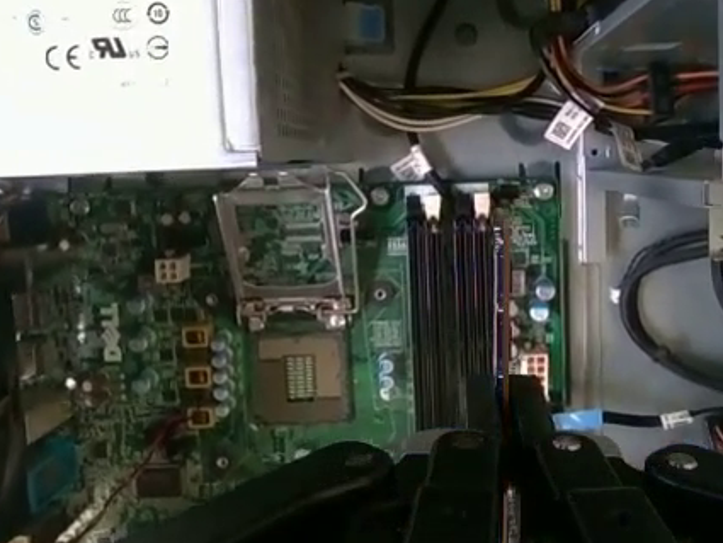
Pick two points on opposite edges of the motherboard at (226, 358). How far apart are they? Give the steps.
Real size ≈ 23.6 cm
Endpoints: (37, 374), (564, 332)
Apparent size = √((564 - 37)² + (374 - 332)²) = 529 px
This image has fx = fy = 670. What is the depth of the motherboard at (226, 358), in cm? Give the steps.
Distance from the camera = focal length · real size / apparent size = 670 · 23.6 / 529 = 29.9 cm
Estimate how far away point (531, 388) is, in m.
0.159
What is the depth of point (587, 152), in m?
0.298
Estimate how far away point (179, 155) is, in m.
0.151
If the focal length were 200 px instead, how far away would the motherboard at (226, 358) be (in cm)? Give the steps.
Distance from the camera = focal length · real size / apparent size = 200 · 23.6 / 529 = 8.9 cm
